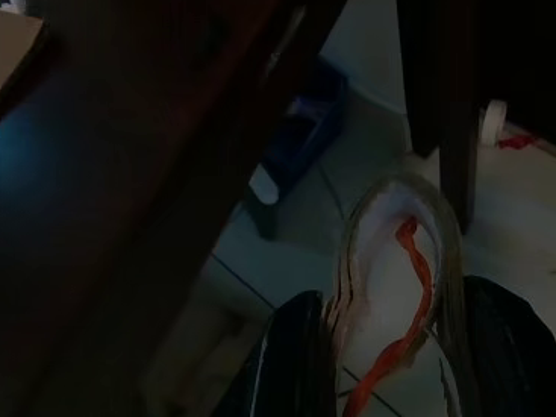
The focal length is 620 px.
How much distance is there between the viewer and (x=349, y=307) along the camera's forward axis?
4.24 inches

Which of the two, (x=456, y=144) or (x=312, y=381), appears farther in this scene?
(x=456, y=144)

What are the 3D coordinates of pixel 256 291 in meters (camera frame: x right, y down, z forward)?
(-0.033, 0.139, 1.021)

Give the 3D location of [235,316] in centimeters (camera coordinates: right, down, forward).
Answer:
(-6.7, 17.7, 101.1)

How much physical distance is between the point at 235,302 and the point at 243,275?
46 millimetres

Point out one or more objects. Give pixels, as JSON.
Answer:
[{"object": "red string", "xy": [396, 361]}]

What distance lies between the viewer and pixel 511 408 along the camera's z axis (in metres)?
0.075

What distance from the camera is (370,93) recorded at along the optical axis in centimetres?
109.6

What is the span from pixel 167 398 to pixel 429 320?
93.0 cm

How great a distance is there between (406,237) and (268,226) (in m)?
0.956

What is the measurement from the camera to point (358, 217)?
4.64 inches

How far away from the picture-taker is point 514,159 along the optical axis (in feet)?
3.422

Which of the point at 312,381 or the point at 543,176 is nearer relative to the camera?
the point at 312,381

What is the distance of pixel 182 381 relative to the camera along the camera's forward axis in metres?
0.983

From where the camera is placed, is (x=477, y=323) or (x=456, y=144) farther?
(x=456, y=144)

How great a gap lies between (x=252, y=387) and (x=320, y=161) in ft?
3.476

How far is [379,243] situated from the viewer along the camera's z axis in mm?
117

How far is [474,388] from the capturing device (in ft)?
0.291
